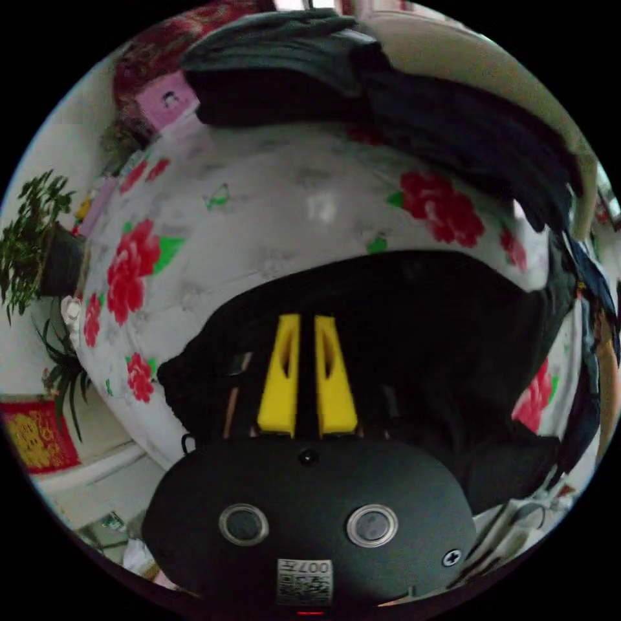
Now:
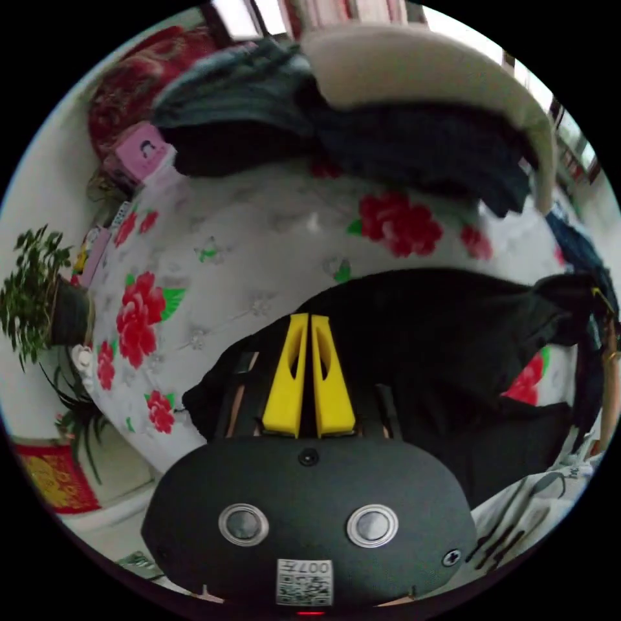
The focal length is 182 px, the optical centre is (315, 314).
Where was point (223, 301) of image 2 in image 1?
[227, 256]
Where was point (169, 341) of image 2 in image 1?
[158, 298]
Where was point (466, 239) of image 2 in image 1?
[505, 243]
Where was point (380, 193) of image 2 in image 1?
[424, 171]
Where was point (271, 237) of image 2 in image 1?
[296, 191]
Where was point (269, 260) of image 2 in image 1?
[290, 216]
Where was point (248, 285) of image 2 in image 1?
[259, 241]
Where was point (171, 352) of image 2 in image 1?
[158, 310]
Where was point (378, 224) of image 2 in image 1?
[420, 202]
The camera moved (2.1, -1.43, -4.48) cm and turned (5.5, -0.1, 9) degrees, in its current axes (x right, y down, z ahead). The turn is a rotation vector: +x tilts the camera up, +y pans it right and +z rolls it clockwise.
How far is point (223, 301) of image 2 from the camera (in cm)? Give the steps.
In image 1: (227, 256)
Lens distortion: too large to triangulate
Depth: about 25.5 cm
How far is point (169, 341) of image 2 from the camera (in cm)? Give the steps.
In image 1: (158, 298)
Lens distortion: too large to triangulate
Depth: about 25.1 cm
